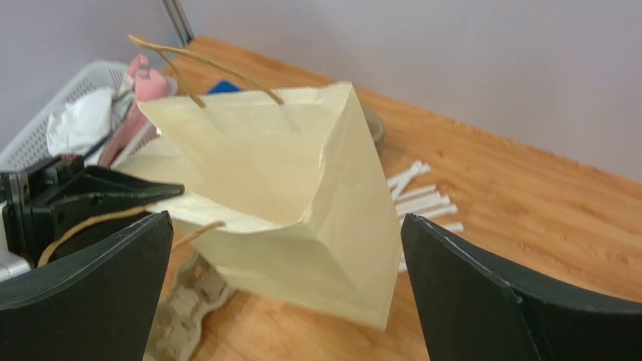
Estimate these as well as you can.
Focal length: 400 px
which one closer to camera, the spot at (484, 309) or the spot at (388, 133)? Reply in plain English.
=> The spot at (484, 309) is nearer.
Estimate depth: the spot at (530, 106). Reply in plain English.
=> The depth is 70.4 centimeters.
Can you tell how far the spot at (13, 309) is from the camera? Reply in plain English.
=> 6.1 centimeters.
